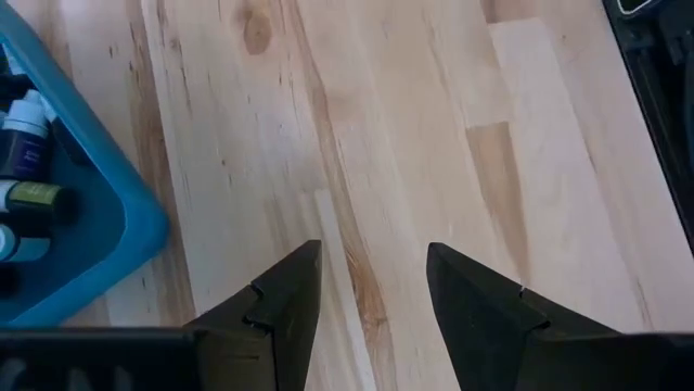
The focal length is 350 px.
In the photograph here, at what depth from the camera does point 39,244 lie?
0.182 metres

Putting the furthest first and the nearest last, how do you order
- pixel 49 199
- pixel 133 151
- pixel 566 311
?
pixel 133 151 → pixel 49 199 → pixel 566 311

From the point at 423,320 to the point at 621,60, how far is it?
235 millimetres

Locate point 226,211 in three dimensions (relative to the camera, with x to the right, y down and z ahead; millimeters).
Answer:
(-72, 7, 204)

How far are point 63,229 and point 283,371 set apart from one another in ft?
0.646

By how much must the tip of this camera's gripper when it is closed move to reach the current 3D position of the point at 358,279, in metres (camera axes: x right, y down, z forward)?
(-0.005, 0.028, 0.097)

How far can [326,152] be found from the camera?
0.708ft

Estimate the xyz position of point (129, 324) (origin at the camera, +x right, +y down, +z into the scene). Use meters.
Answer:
(-0.119, 0.068, 0.189)

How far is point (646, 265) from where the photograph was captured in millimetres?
230

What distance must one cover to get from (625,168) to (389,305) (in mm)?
189

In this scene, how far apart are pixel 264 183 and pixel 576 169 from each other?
0.205 metres

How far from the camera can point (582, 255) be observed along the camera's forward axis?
0.226 m

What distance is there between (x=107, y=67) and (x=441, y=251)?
8.78 inches

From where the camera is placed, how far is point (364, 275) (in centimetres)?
20.8

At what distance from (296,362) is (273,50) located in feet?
0.658

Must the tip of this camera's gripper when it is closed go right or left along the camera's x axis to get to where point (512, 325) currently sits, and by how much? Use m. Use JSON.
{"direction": "right", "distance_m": 0.020}

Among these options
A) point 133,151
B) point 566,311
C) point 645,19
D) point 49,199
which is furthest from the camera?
point 645,19

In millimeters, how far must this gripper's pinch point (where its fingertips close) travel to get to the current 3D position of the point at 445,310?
25

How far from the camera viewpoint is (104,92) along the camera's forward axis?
20.6 centimetres

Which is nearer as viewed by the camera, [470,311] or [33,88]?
[470,311]

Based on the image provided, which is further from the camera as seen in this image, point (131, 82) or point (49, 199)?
point (131, 82)

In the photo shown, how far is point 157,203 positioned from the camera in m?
0.189

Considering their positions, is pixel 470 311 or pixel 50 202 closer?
pixel 470 311

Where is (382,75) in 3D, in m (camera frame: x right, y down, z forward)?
(0.021, -0.080, 0.228)

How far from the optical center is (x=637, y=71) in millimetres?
250

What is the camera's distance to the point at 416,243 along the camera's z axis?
214 mm

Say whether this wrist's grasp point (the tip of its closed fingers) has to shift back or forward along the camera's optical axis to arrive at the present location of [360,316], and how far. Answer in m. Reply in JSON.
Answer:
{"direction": "forward", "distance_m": 0.094}
